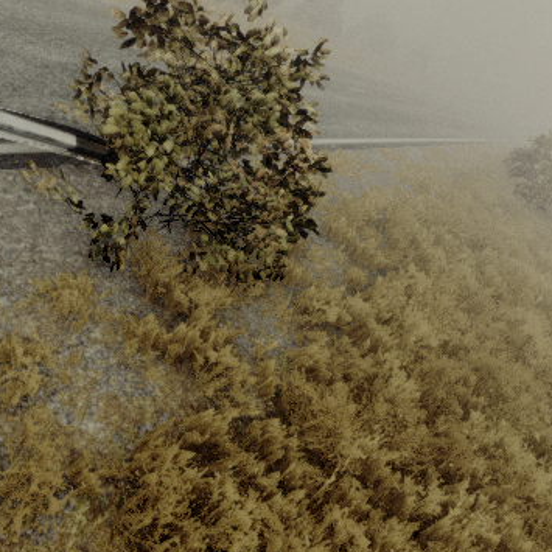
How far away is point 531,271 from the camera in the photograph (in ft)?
34.3

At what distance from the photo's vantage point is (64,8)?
9866 millimetres

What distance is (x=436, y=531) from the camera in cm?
455

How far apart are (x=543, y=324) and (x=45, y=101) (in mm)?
8851

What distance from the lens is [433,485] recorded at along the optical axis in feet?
15.0

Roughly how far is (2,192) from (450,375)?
5236mm

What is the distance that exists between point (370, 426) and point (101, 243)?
10.7ft

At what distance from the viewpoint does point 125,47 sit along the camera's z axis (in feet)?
11.6

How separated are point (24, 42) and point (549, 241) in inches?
600

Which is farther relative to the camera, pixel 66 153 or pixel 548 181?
pixel 548 181

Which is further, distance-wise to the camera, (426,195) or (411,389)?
(426,195)

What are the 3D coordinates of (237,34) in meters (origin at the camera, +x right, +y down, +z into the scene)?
(-0.31, -1.93, 3.70)

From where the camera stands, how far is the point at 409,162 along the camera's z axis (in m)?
15.1

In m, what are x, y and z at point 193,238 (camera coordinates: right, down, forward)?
(-1.03, -0.49, 6.04)

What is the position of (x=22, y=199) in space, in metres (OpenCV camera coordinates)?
(-2.66, -0.81, 4.95)

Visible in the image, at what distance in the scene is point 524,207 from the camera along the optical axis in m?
16.5

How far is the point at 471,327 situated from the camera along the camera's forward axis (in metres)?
8.34

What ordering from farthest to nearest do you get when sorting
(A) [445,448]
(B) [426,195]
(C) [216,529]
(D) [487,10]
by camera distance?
1. (D) [487,10]
2. (B) [426,195]
3. (A) [445,448]
4. (C) [216,529]

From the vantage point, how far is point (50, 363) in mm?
3715

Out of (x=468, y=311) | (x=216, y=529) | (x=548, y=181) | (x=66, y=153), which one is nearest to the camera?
(x=216, y=529)

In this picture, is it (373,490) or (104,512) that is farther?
(373,490)

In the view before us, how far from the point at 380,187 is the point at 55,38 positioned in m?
7.44
